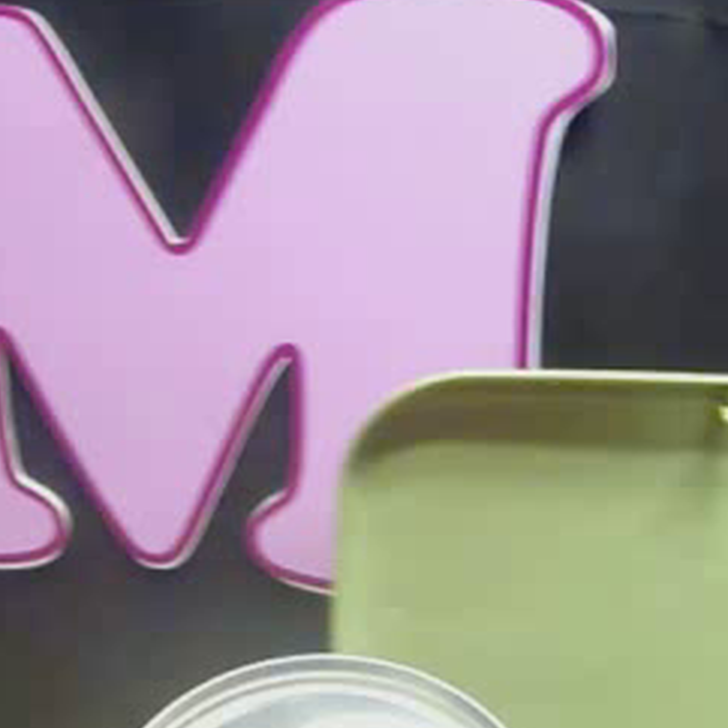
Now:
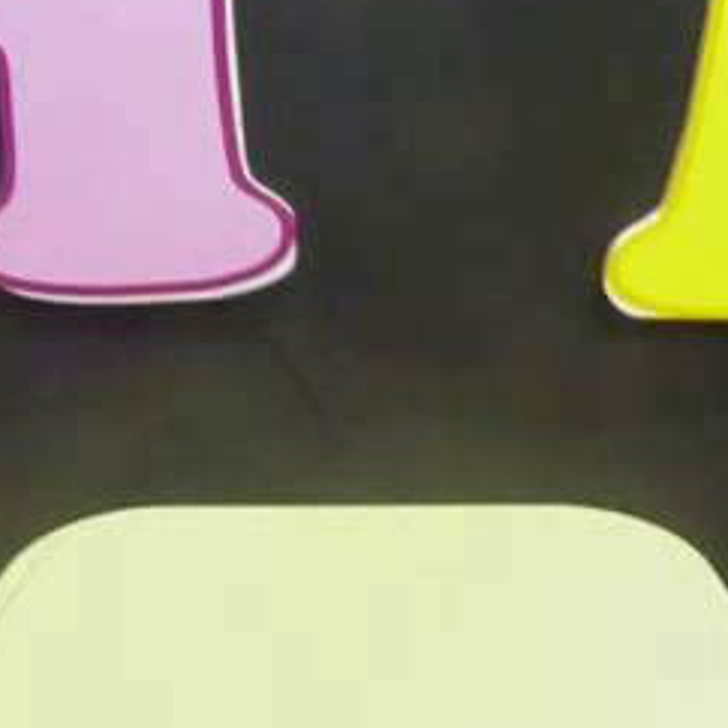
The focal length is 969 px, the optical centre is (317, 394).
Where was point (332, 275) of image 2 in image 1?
hidden
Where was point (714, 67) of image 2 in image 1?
out of view
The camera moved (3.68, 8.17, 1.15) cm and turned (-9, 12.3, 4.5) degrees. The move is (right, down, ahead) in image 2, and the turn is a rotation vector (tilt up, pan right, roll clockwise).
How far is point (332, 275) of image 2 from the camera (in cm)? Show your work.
Same point in image 1: hidden, so can't triangulate
Depth ≈ 43.4 cm
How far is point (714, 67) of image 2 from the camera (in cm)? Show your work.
Same point in image 1: out of view, so can't triangulate
Depth ≈ 38.8 cm
